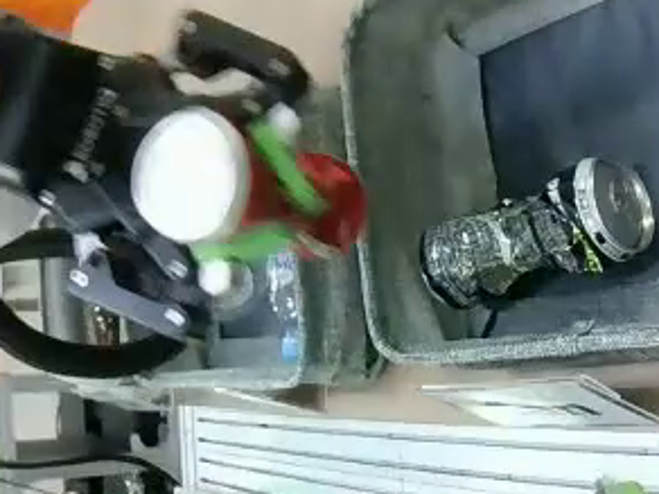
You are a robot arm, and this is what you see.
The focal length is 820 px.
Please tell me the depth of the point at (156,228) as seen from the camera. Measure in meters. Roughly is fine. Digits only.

0.31

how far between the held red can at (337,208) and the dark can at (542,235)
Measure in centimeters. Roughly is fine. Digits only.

12

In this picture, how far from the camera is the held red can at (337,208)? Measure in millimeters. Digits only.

363

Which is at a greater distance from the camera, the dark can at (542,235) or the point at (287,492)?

point at (287,492)

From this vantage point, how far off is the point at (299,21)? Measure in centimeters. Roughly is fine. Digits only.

70

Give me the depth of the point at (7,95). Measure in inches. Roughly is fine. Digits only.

12

